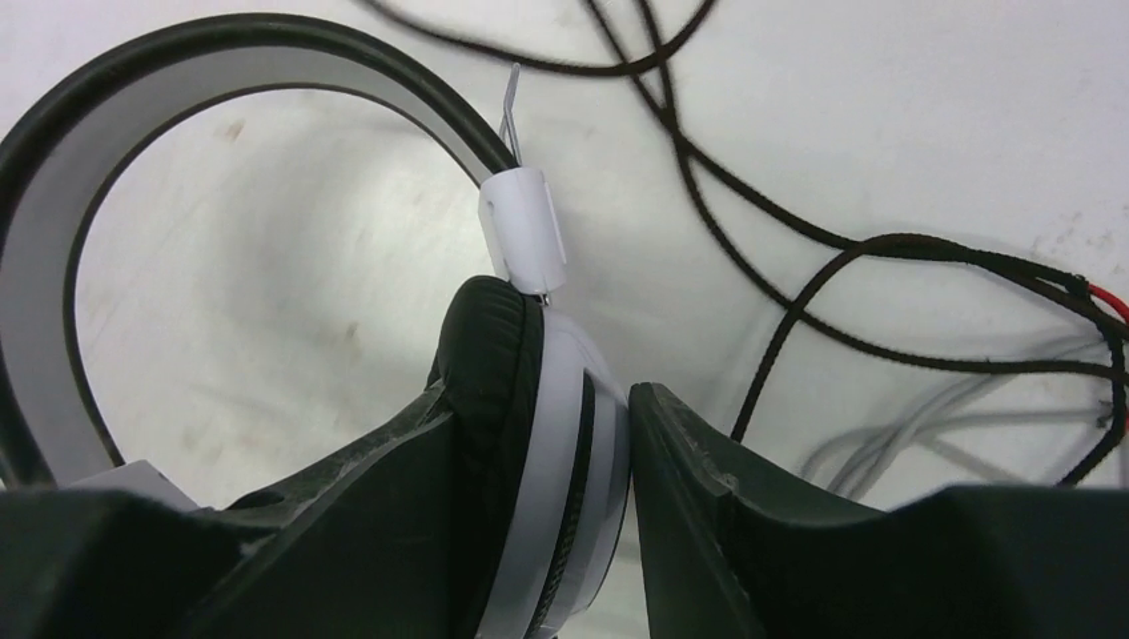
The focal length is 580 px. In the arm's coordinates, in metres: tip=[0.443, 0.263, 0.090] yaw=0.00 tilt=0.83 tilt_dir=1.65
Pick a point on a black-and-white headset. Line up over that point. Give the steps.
Black-and-white headset: at (530, 392)
Where the gripper would land: (548, 389)
Error right in the picture ≈ 0.000 m
Error up in the picture ≈ 0.005 m
Picture right, in the arm's axes = (cos(yaw), sin(yaw)) = (cos(0.00), sin(0.00)) = (1.000, 0.000)
Picture up, in the arm's axes = (-sin(yaw), cos(yaw)) = (0.000, 1.000)
Move = error right × picture right + error up × picture up = 0.000 × (1.000, 0.000) + 0.005 × (0.000, 1.000) = (0.000, 0.005) m
Target = tip + move = (0.443, 0.263) + (0.000, 0.005) = (0.443, 0.268) m
Length of the move = √(0.000² + 0.005²) = 0.005 m
Lined up before the move (within 0.02 m)? 0.005 < 0.02, so yes
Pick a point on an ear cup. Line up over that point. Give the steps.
Ear cup: at (487, 356)
Where the gripper would land: (548, 389)
Error right in the picture ≈ -0.009 m
Error up in the picture ≈ 0.012 m
Picture right, in the arm's axes = (cos(yaw), sin(yaw)) = (cos(0.00), sin(0.00)) = (1.000, 0.000)
Picture up, in the arm's axes = (-sin(yaw), cos(yaw)) = (0.000, 1.000)
Move = error right × picture right + error up × picture up = -0.009 × (1.000, 0.000) + 0.012 × (0.000, 1.000) = (-0.009, 0.012) m
Target = tip + move = (0.443, 0.263) + (-0.009, 0.012) = (0.434, 0.275) m
Length of the move = √((-0.009)² + 0.012²) = 0.015 m
Lined up before the move (within 0.02 m)? 0.015 < 0.02, so yes
